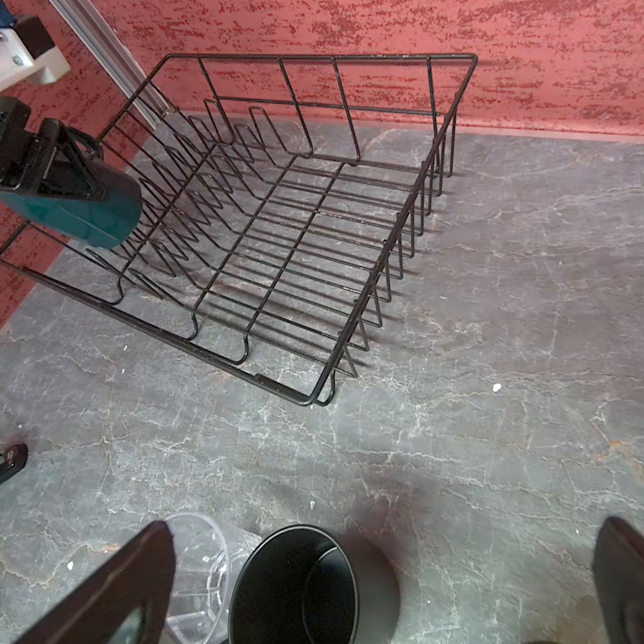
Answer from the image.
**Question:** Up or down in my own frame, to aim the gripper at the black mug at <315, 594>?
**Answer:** Down.

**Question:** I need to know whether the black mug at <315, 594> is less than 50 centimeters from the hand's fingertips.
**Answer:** Yes.

